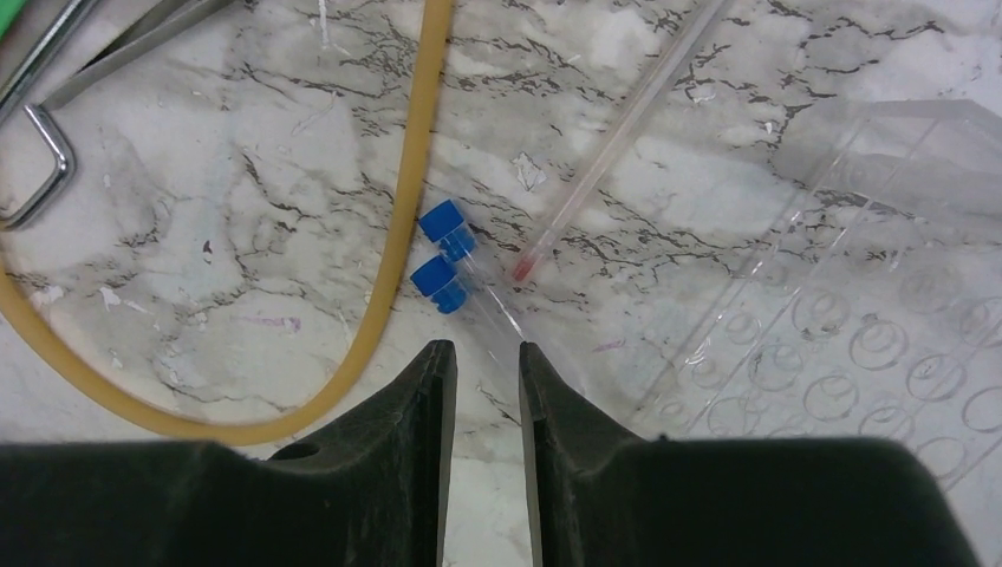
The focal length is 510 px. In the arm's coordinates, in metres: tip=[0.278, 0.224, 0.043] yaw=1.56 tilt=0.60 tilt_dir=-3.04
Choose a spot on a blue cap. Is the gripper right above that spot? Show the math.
Blue cap: at (436, 280)
Spot straight below the gripper: (496, 317)
Gap right in the image ≈ -0.018 m
Gap up in the image ≈ 0.016 m
Image right, in the arm's axes = (cos(yaw), sin(yaw)) = (cos(1.56), sin(1.56)) = (0.011, 1.000)
Image up, in the arm's axes = (-sin(yaw), cos(yaw)) = (-1.000, 0.011)
Move = gap right * image right + gap up * image up = -0.018 * (0.011, 1.000) + 0.016 * (-1.000, 0.011) = (-0.016, -0.018) m
New position = tip + move = (0.278, 0.224) + (-0.016, -0.018) = (0.262, 0.206) m
Length of the move = sqrt((-0.016)^2 + (-0.018)^2) = 0.024 m
Lined up (within 0.02 m)? 0.024 >= 0.02, so no
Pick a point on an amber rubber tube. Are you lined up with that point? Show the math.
Amber rubber tube: at (157, 419)
Spot straight below the gripper: (496, 317)
Gap right in the image ≈ -0.138 m
Gap up in the image ≈ -0.046 m
Image right, in the arm's axes = (cos(yaw), sin(yaw)) = (cos(1.56), sin(1.56)) = (0.011, 1.000)
Image up, in the arm's axes = (-sin(yaw), cos(yaw)) = (-1.000, 0.011)
Move = gap right * image right + gap up * image up = -0.138 * (0.011, 1.000) + (-0.046) * (-1.000, 0.011) = (0.044, -0.139) m
New position = tip + move = (0.278, 0.224) + (0.044, -0.139) = (0.322, 0.085) m
Length of the move = sqrt(0.044^2 + (-0.139)^2) = 0.146 m
Lined up (within 0.02 m)? 0.146 >= 0.02, so no
